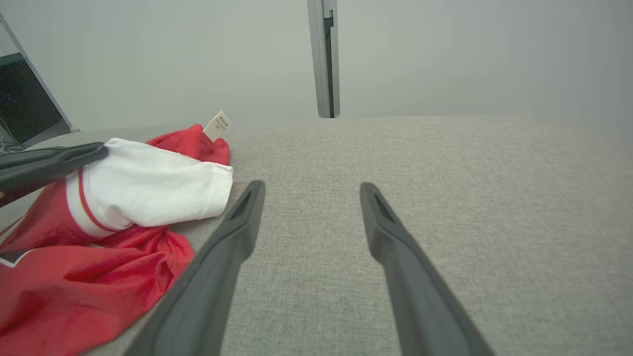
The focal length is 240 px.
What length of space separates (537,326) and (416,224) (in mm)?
89

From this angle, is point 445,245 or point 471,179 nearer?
point 445,245

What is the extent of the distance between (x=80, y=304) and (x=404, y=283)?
197 millimetres

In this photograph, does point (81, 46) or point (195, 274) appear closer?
point (195, 274)

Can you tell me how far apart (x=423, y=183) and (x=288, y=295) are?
0.157m

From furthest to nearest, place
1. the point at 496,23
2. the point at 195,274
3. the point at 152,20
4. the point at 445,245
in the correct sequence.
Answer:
the point at 152,20, the point at 496,23, the point at 445,245, the point at 195,274

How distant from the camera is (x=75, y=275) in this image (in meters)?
0.138

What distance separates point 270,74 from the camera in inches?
25.33

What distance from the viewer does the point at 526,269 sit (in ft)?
0.501

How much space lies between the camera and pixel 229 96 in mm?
702

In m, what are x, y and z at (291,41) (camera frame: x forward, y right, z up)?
(0.589, -0.057, 0.328)

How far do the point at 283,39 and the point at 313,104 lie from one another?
0.576 ft

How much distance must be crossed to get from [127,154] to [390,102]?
0.588m

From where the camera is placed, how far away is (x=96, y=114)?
2.705ft

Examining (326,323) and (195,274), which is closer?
(195,274)

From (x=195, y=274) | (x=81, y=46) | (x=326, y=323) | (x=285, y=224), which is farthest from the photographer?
(x=81, y=46)

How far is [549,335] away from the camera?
0.122 m

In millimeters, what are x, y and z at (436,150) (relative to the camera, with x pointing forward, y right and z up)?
(277, 141, 30)

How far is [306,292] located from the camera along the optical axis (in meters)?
0.156

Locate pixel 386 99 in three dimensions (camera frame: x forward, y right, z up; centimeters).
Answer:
(63.1, 18.7, 20.0)

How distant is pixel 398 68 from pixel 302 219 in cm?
52.5

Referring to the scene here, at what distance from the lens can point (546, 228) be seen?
0.578ft

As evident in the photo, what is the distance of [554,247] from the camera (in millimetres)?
163
